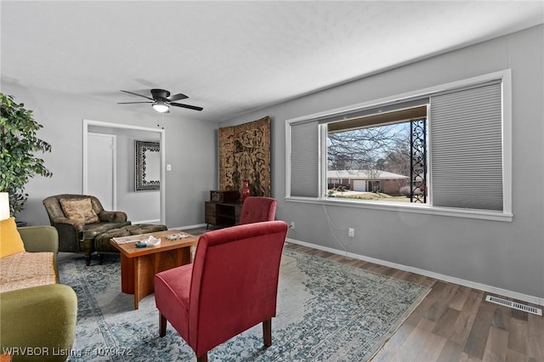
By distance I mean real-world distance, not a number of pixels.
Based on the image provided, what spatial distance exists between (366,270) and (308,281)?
80 cm

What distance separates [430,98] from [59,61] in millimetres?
4234

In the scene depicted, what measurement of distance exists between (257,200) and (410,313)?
6.41ft

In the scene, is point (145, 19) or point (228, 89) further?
point (228, 89)

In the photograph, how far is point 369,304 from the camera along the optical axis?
2.23 metres

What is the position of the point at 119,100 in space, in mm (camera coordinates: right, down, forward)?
(-2609, -1374, 4305)

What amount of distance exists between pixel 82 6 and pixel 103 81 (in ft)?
5.63

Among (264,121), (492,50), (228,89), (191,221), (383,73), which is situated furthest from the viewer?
(191,221)

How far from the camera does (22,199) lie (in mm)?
3465

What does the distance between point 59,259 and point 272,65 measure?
3.78 m

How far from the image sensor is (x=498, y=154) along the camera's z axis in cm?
240

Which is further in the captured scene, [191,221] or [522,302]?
[191,221]

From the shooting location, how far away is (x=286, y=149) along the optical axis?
174 inches

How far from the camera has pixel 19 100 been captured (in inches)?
143

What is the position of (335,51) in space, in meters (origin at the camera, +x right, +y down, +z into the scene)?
(0.67, -1.37, 2.65)

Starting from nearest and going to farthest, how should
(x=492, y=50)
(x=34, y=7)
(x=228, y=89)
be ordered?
(x=34, y=7)
(x=492, y=50)
(x=228, y=89)

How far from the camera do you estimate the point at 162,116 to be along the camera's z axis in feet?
16.9

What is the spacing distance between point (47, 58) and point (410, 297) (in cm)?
453

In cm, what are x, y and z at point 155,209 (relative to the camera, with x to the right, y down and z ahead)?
(-293, 72, 635)

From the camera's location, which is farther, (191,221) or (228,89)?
(191,221)

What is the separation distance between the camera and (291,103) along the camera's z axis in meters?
4.36

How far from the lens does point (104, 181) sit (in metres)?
5.57

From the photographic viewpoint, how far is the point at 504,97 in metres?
2.35
